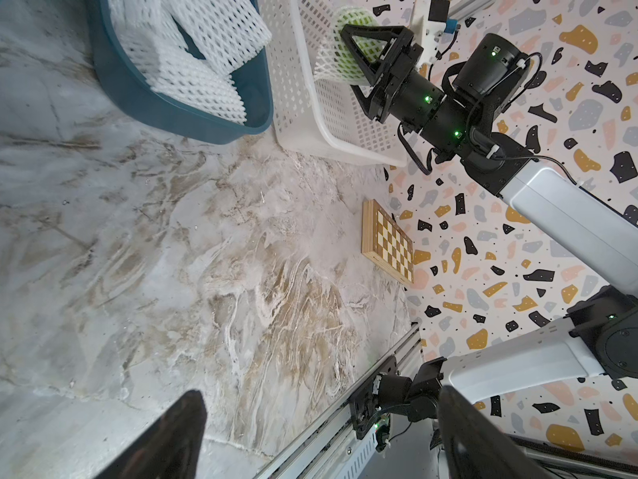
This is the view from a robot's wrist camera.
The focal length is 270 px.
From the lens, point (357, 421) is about 45 cm away.
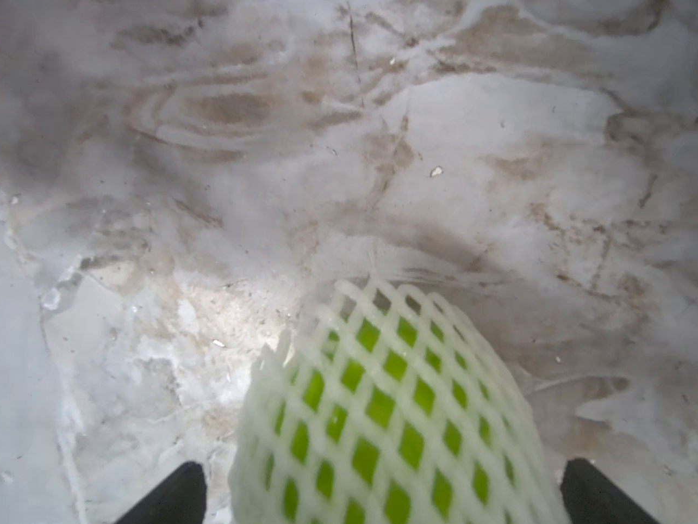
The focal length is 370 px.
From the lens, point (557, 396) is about 12 cm away.
